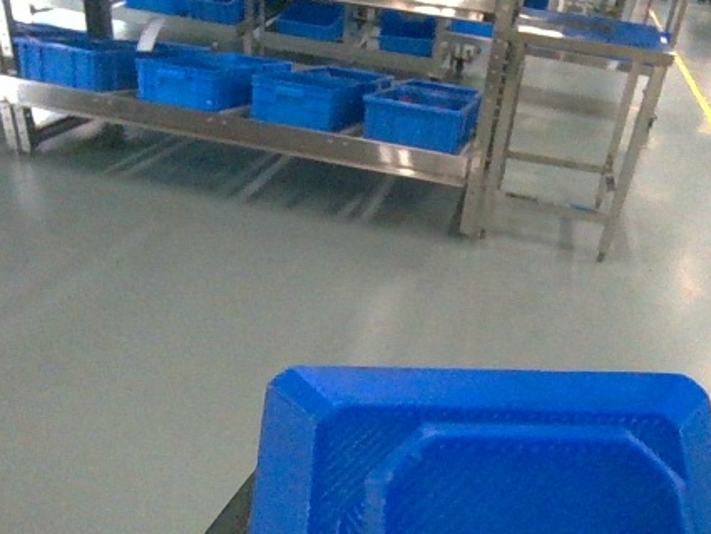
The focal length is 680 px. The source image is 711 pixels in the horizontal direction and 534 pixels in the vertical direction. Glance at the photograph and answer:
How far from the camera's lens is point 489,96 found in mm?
2338

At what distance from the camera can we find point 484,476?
6.3cm

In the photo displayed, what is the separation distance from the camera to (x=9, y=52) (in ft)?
9.175

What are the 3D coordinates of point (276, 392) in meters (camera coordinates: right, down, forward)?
(-0.008, 0.013, 0.069)

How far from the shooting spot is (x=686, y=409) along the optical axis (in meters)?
0.066

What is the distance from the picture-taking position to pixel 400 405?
0.065 m

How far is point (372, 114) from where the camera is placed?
2.399 meters

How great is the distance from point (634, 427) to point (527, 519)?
0.048ft

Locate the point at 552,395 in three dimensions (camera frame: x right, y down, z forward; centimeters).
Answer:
(2.0, 1.3, 6.8)

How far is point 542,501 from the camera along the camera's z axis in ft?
0.206

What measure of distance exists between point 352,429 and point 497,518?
16 mm

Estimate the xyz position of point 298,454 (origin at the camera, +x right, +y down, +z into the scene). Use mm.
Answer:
(-6, 18, 65)

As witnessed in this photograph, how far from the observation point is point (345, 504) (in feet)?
0.204

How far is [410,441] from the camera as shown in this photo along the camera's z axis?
0.210 feet

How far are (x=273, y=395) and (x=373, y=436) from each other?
0.46 inches
